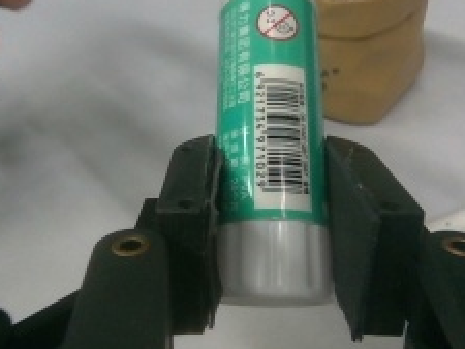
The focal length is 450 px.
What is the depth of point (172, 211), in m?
0.07
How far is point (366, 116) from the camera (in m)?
0.23
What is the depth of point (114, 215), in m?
0.24
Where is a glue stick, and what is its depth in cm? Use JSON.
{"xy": [271, 238], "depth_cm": 7.5}
